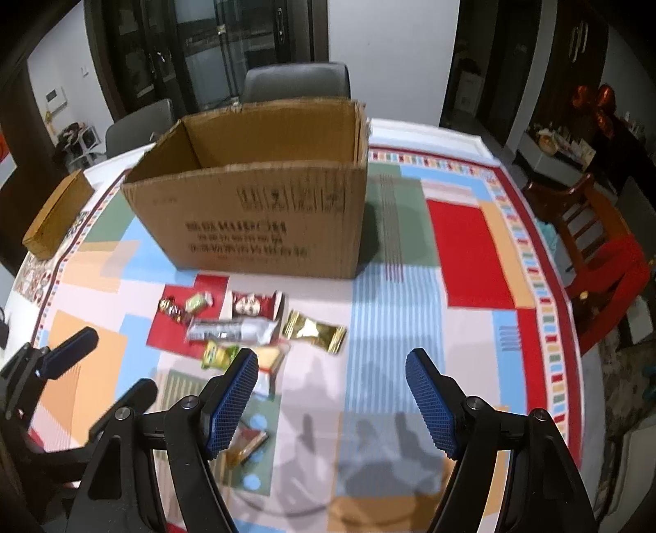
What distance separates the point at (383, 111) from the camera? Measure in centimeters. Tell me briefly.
Relative to the camera, the point at (383, 111) sits at a depth of 108.0 cm.

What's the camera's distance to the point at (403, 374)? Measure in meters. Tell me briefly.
The point at (403, 374) has a depth from the camera of 0.225 m.

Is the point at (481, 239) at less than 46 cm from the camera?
Yep.

